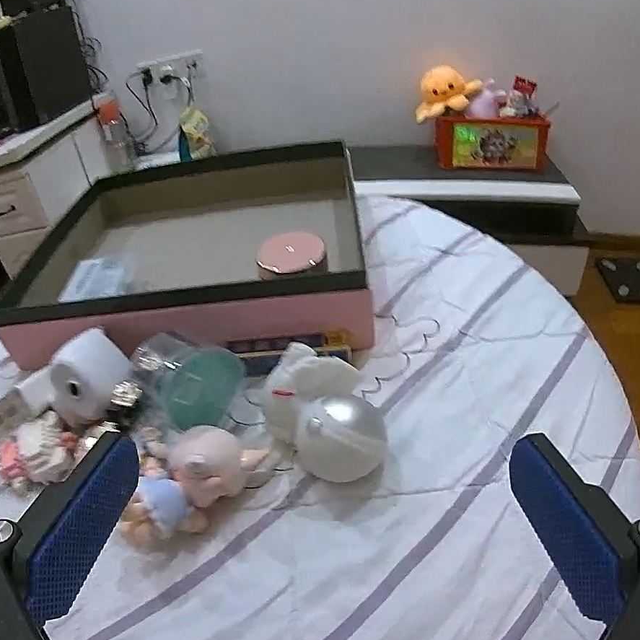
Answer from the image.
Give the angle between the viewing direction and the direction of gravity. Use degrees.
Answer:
about 49 deg
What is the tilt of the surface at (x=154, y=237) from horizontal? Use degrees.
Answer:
about 1 deg
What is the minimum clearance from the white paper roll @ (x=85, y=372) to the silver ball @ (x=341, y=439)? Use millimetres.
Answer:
about 112 mm
